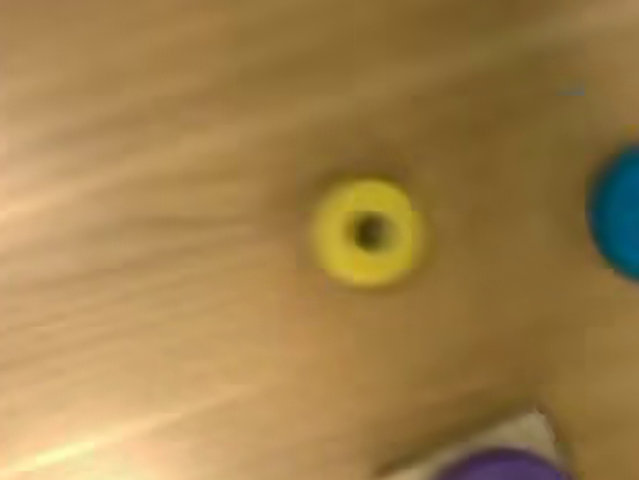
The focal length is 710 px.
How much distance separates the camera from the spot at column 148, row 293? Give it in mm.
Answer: 318
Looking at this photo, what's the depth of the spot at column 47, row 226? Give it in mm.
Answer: 317
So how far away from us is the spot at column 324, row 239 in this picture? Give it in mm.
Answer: 308
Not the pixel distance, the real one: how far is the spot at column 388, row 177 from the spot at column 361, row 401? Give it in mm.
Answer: 104
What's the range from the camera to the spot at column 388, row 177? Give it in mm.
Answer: 331
